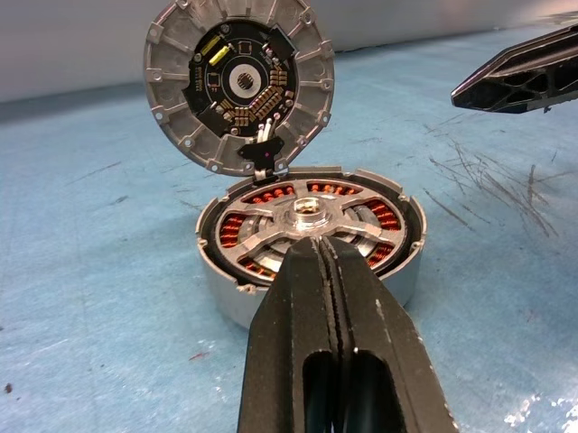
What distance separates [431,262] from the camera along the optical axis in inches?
6.55

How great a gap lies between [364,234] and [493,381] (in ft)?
0.221

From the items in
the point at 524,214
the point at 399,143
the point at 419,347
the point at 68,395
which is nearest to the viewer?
the point at 419,347

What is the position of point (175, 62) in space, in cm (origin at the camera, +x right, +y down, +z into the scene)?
(-4.7, -6.6, 14.8)

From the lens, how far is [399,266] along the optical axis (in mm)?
129

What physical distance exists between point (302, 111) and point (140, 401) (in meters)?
0.139

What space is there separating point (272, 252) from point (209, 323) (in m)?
0.038

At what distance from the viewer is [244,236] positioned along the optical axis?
15.5 centimetres

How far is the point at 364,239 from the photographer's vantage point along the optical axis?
0.147m

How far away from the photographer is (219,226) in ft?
0.519

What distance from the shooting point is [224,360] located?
0.419 feet

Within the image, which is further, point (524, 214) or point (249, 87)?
point (524, 214)

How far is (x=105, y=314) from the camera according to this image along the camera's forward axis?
0.491ft

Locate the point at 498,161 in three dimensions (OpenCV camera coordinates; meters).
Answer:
(0.154, -0.043, 0.258)

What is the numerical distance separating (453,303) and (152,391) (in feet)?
0.391

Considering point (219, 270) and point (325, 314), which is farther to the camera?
point (219, 270)

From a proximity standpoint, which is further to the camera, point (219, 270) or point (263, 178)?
point (263, 178)

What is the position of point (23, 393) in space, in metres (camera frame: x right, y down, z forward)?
(-0.091, 0.060, 0.120)

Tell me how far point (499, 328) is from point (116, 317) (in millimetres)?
153

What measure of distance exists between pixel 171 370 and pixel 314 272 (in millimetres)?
79

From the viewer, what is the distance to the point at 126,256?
0.183m

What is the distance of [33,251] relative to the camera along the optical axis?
0.192m

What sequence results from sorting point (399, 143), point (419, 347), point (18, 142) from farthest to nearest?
point (18, 142) > point (399, 143) > point (419, 347)
